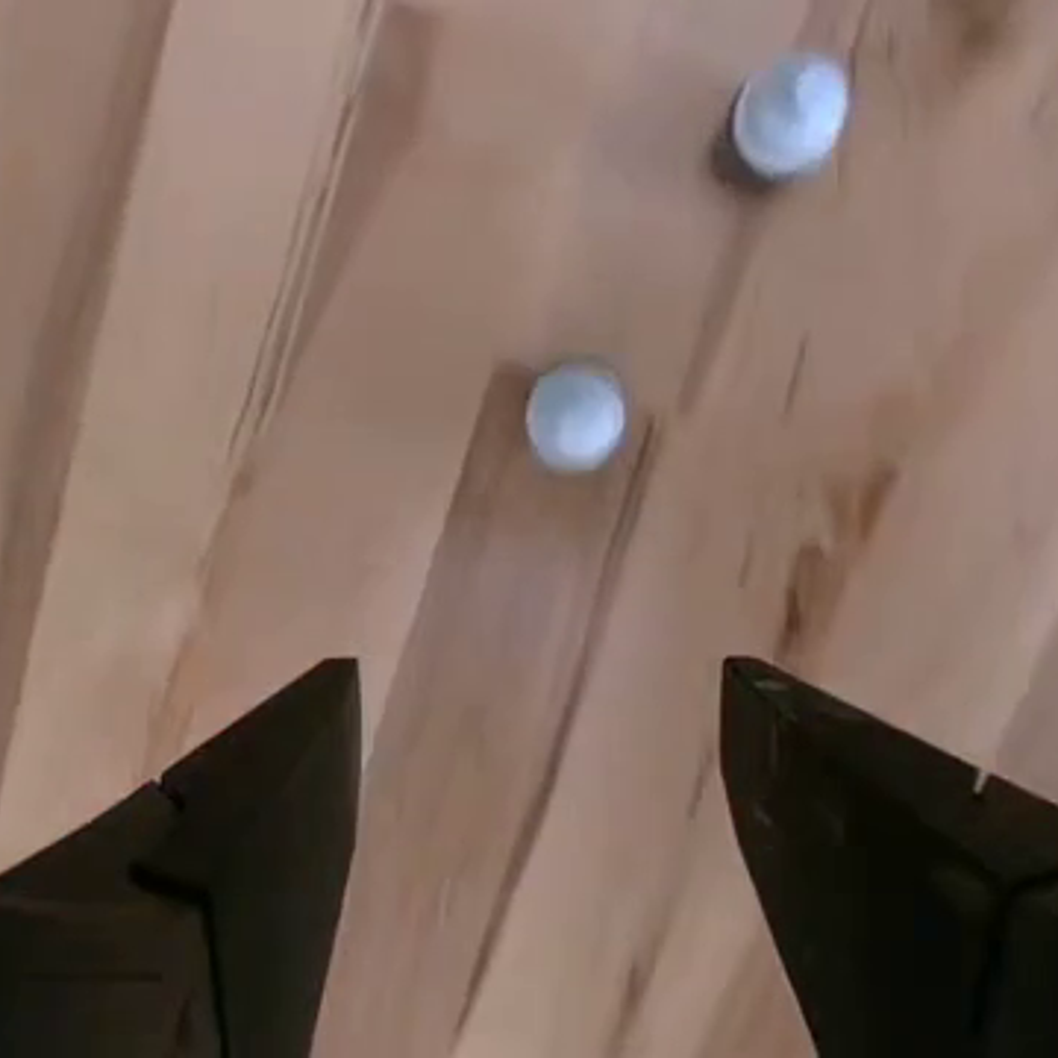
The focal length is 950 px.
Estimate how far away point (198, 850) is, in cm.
6.2
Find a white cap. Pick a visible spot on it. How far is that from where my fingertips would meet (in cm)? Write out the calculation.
Where the fingertips would meet: pixel (552, 697), depth ≈ 10.9 cm
White cap: pixel (792, 101), depth ≈ 15.1 cm
Forward = object depth − fingertip depth = 15.1 − 10.9 = 4.2 cm
Right of the fingertips ≈ 4.3 cm
Down from the fingertips ≈ -8.8 cm
Straight-line distance = √(forward² + right² + down²) = √(4.2² + 4.3² + (-8.8)²) = 10.7 cm
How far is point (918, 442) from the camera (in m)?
0.207
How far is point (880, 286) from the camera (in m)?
0.202
